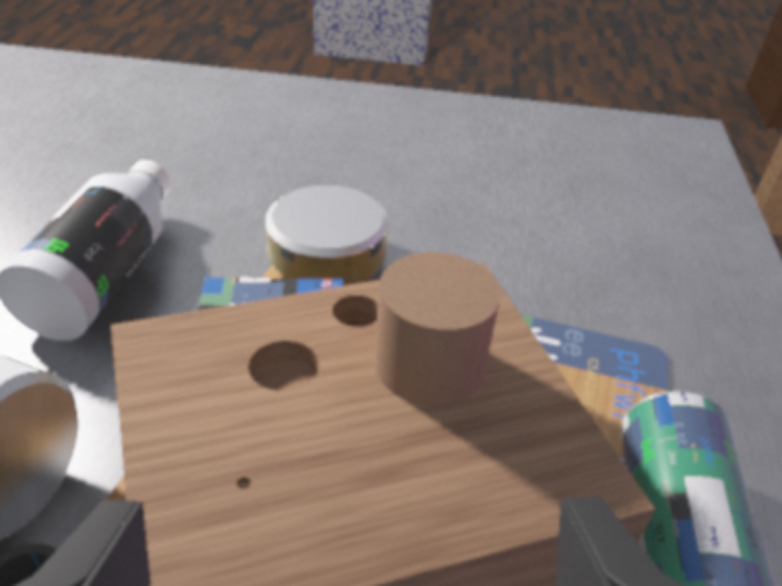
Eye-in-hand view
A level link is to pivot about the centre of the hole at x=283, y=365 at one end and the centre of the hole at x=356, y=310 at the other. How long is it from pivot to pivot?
5 centimeters.
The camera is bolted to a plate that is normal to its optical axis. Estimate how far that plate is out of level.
50 degrees.
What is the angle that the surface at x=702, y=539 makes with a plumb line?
71 degrees.
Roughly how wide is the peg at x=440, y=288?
5 centimeters.
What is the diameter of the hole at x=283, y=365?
3 centimeters.
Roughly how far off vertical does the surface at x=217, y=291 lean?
90 degrees.
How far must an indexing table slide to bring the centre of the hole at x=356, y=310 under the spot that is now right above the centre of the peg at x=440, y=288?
5 centimeters.
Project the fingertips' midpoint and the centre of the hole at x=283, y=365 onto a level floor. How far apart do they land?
17 centimeters.
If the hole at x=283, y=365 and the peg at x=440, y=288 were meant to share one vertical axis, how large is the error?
7 centimeters.
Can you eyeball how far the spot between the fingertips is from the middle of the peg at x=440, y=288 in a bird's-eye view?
17 centimeters.
